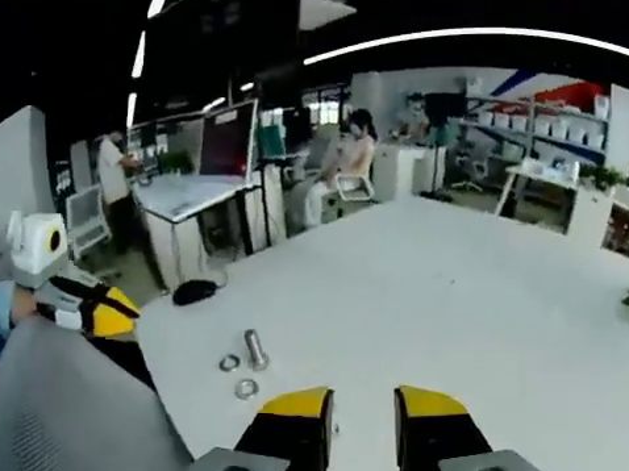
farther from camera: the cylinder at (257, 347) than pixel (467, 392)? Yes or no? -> yes
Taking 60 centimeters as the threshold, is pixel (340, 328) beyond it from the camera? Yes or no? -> no
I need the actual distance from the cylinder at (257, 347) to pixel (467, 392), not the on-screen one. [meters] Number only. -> 0.310
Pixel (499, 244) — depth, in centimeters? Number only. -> 71.7
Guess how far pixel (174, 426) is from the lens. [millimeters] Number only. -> 290
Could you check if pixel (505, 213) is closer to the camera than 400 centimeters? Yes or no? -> yes
